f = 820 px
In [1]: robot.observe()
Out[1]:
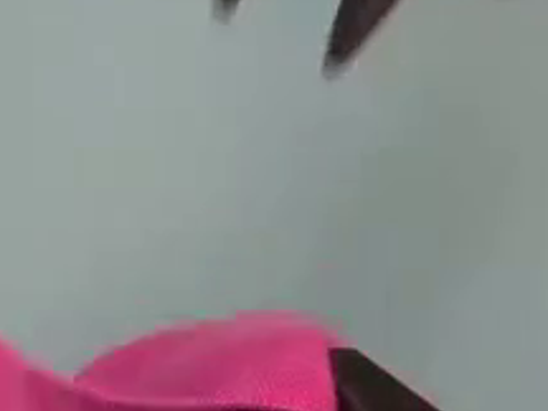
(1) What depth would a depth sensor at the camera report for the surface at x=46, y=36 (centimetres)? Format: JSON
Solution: {"estimate_cm": 55.3}
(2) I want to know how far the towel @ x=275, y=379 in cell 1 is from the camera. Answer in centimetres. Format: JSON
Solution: {"estimate_cm": 9.4}
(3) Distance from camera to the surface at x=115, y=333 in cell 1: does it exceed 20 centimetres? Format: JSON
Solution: {"estimate": true}
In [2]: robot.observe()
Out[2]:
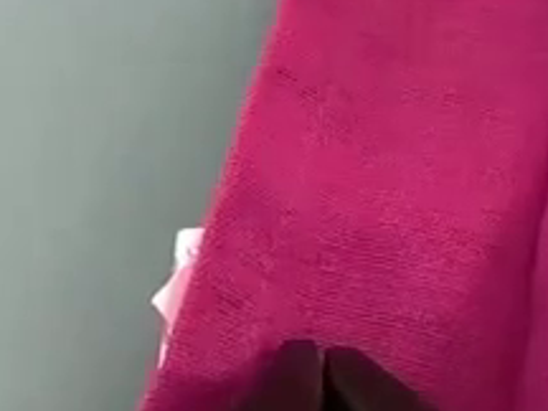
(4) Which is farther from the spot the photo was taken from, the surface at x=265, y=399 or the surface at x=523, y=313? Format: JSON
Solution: {"estimate": "surface at x=523, y=313"}
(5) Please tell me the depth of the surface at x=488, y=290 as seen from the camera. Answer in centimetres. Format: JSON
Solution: {"estimate_cm": 11.0}
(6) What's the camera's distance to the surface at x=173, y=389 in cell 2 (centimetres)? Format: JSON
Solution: {"estimate_cm": 10.2}
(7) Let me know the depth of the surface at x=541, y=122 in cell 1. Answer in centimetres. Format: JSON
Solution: {"estimate_cm": 57.6}
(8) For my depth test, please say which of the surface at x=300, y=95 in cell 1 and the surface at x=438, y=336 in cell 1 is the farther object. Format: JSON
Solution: {"estimate": "surface at x=300, y=95 in cell 1"}
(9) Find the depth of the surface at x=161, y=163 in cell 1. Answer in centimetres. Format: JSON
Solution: {"estimate_cm": 51.5}
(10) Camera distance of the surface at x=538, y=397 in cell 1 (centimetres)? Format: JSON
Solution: {"estimate_cm": 46.8}
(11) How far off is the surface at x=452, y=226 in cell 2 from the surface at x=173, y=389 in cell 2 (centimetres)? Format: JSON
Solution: {"estimate_cm": 4.3}
